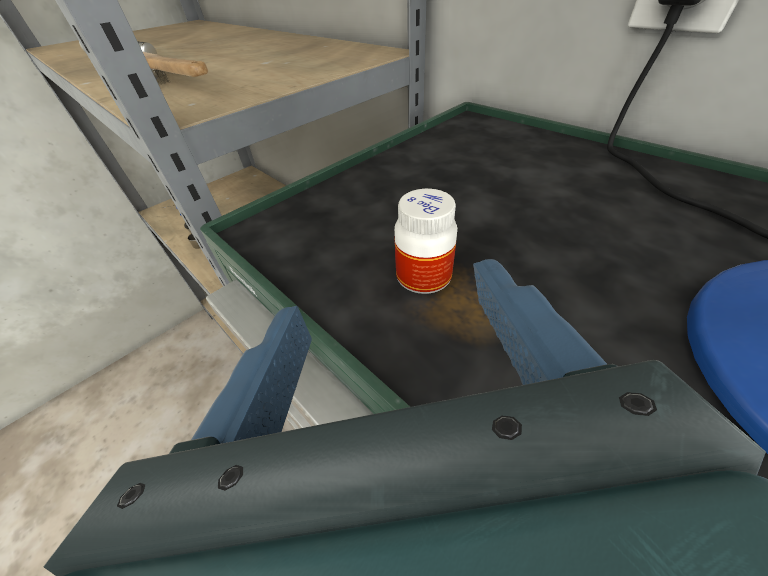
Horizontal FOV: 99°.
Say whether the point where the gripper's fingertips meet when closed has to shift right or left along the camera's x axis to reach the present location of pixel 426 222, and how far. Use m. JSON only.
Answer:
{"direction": "right", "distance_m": 0.026}

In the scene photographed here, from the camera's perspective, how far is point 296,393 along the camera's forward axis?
0.25 meters

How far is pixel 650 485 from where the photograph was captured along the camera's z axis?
4.3 centimetres

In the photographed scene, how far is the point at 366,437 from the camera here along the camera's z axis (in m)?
0.06

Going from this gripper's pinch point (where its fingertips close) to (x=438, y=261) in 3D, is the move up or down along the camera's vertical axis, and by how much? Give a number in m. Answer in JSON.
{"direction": "up", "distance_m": 0.026}

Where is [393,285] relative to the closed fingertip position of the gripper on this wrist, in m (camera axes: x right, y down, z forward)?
(0.006, -0.009, 0.122)

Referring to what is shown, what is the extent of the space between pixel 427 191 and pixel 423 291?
7.6 cm

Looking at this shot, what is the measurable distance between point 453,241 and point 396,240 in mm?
41

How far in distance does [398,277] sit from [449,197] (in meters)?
0.07

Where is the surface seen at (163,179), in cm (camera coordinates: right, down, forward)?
(-25.7, -12.7, 38.5)

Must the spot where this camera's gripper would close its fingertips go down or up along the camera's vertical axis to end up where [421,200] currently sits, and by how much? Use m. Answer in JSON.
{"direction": "up", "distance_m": 0.068}

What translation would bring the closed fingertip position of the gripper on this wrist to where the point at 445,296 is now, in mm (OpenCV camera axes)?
(47, 0, 109)

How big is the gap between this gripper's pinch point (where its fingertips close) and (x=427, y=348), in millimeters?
90

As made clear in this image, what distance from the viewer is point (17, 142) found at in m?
0.91

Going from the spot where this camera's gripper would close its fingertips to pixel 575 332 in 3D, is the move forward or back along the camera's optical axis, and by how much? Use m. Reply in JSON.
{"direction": "back", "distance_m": 0.064}

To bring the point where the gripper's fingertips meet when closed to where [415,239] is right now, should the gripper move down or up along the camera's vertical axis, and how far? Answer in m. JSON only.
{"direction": "up", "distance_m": 0.040}

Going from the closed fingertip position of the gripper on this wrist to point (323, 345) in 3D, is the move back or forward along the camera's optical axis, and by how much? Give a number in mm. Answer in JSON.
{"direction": "forward", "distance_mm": 76}

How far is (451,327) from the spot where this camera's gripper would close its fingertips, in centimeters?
10.3

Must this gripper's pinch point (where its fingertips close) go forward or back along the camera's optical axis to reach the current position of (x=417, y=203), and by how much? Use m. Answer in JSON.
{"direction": "forward", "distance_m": 0.075}

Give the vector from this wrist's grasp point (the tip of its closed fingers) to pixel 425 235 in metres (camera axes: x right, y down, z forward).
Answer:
(0.027, -0.043, 0.074)
